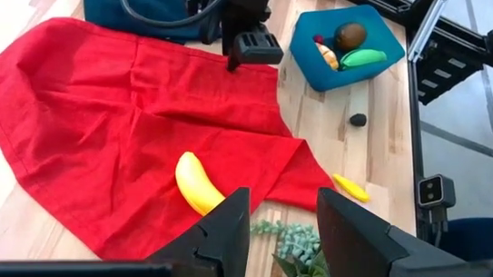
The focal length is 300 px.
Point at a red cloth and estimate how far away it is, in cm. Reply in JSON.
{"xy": [101, 100], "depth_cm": 37.4}
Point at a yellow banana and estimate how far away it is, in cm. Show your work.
Pixel: (349, 186)
Opposite edges: (333, 174), (367, 200)
Size in the image = sqrt((367 - 333)^2 + (200 - 174)^2) = 43 px
Physical size ≈ 6.6 cm
Depth = focal length * physical size / size in the image = 300 * 6.6 / 43 = 46.0 cm
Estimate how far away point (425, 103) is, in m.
0.876
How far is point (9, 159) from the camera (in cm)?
32.8
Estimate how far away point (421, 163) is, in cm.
53.1
